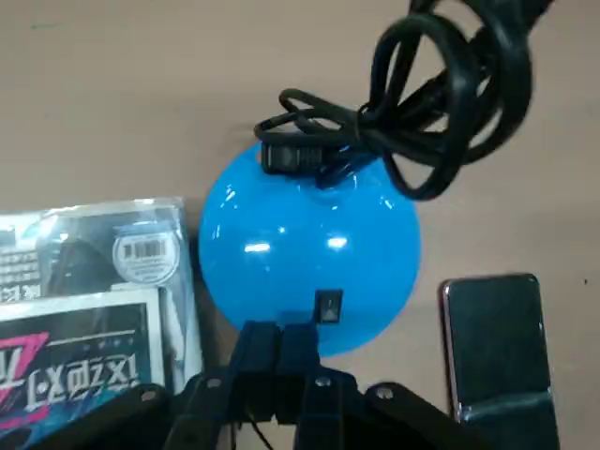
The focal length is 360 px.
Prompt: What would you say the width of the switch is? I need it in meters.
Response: 0.014 metres

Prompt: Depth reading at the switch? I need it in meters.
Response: 0.193 metres

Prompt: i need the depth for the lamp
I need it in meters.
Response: 0.219 metres

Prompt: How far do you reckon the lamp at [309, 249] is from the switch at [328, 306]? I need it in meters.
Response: 0.040 metres

